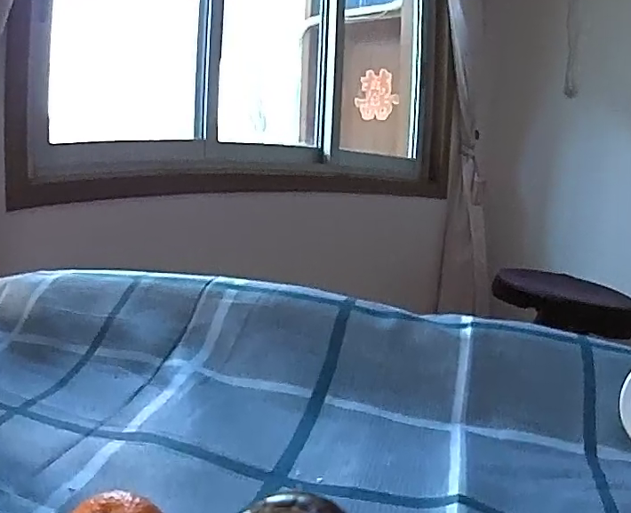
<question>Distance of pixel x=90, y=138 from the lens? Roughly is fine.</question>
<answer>1.39 meters, roughly.</answer>
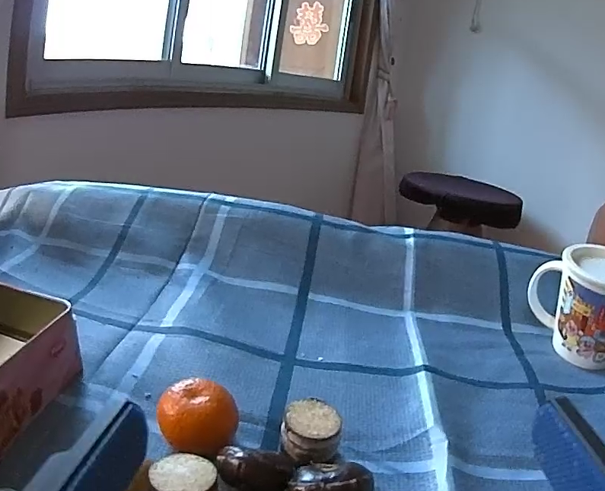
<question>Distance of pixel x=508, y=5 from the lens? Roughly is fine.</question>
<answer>2.14 meters, roughly.</answer>
